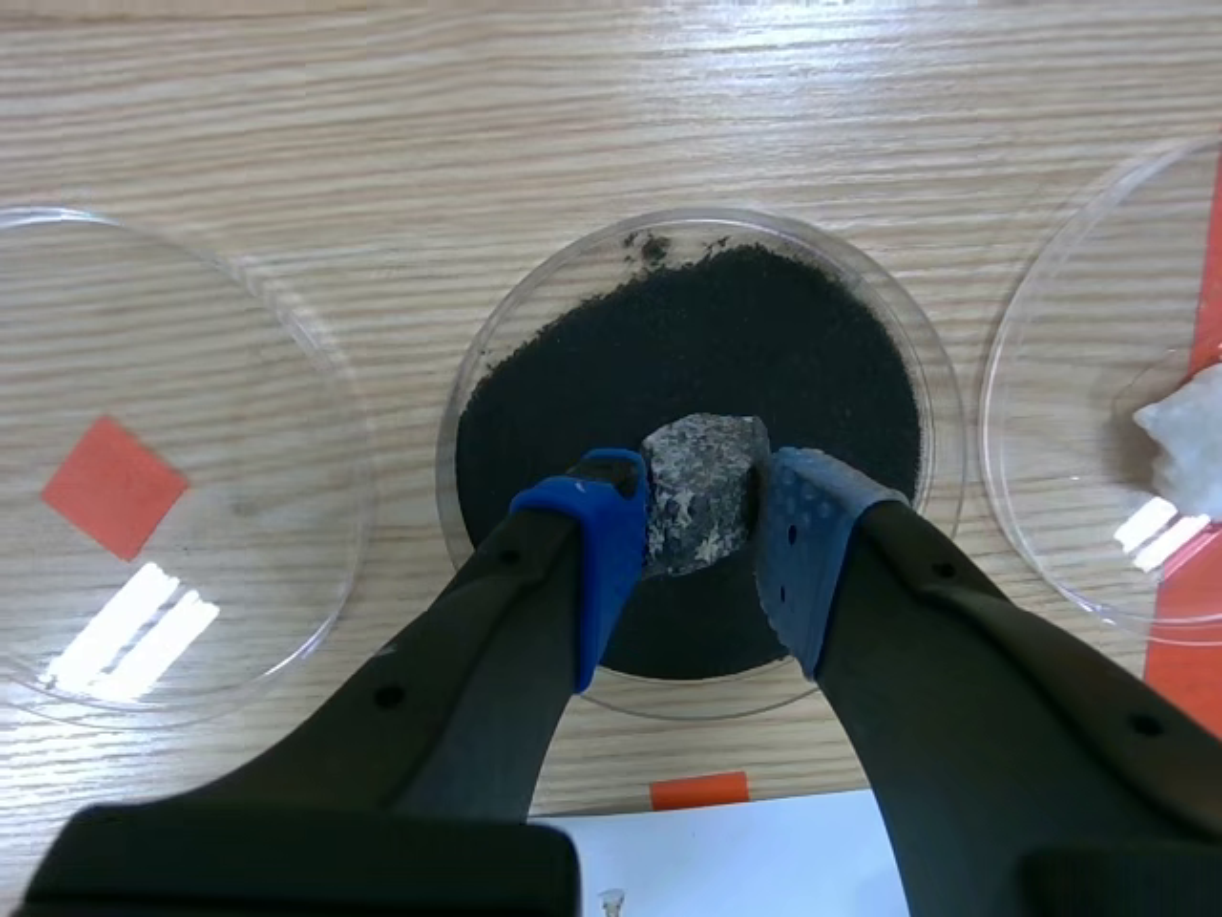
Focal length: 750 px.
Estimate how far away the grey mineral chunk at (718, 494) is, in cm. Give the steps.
Physical size ≈ 2.0 cm
Opposite edges: (652, 496), (755, 494)
Size in pixels = √((755 - 652)² + (496 - 494)²) = 103 px
Distance from the camera = focal length · physical size / size in pixels = 750 · 2.0 / 103 = 14.6 cm
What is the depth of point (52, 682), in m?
0.147
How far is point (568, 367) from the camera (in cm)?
13.6
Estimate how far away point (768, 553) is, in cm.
14.3
